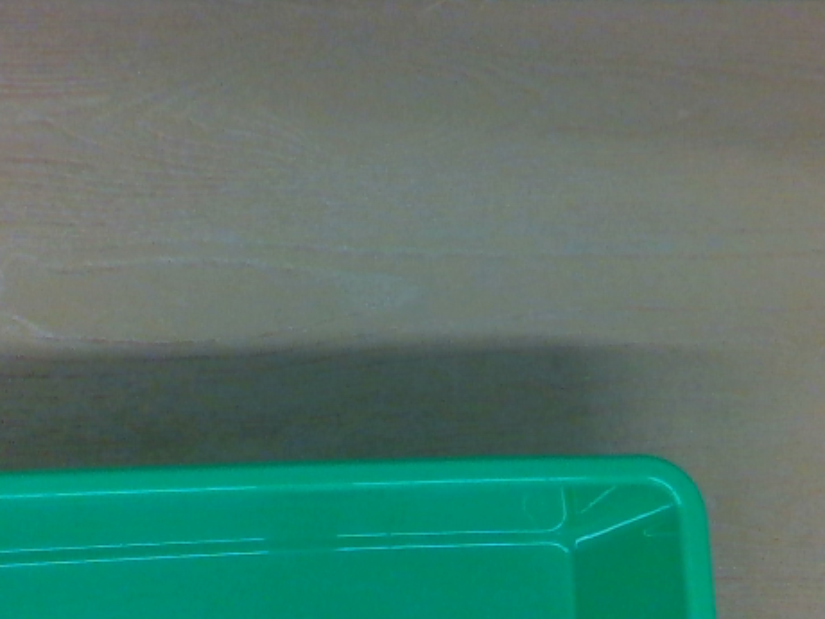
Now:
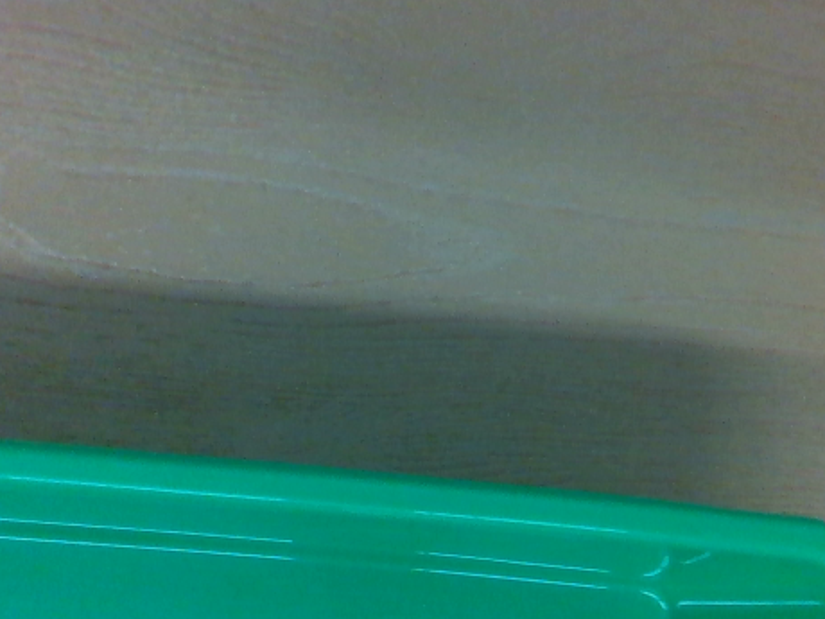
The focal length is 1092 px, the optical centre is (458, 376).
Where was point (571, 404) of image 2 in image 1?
[477, 405]
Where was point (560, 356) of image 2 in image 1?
[464, 368]
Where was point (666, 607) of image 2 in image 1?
[567, 550]
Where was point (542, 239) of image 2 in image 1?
[439, 279]
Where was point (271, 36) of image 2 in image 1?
[206, 145]
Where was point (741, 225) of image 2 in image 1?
[592, 250]
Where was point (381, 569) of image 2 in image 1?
[342, 552]
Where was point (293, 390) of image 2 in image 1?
[256, 420]
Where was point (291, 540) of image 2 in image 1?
[268, 538]
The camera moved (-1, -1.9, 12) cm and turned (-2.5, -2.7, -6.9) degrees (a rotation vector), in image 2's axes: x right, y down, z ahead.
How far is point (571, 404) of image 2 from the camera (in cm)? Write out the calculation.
Match in image 1: (477, 405)
Lens distortion: small
Without the rotation = (477, 405) rotated by (2.5, 2.7, 6.9) degrees = (528, 363)
Disparity in x = 528 - 571 = -43 px
Pixels from centre = 528 - 458 = 70 px
Depth = (focal length × move right - pixels from centre × move ahead) / disparity = (1092 × (-1) - 70 × 12) / (-43) = (-1092 - 840) / (-43) = -1932 / (-43) = 44.9 cm
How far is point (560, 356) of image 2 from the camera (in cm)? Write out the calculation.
Match in image 1: (464, 368)
Lens distortion: small
Without the rotation = (464, 368) rotated by (2.5, 2.7, 6.9) degrees = (519, 324)
Disparity in x = 519 - 560 = -41 px
Pixels from centre = 519 - 458 = 61 px
Depth = (focal length × move right - pixels from centre × move ahead) / disparity = (1092 × (-1) - 61 × 12) / (-41) = (-1092 - 732) / (-41) = -1824 / (-41) = 44.5 cm
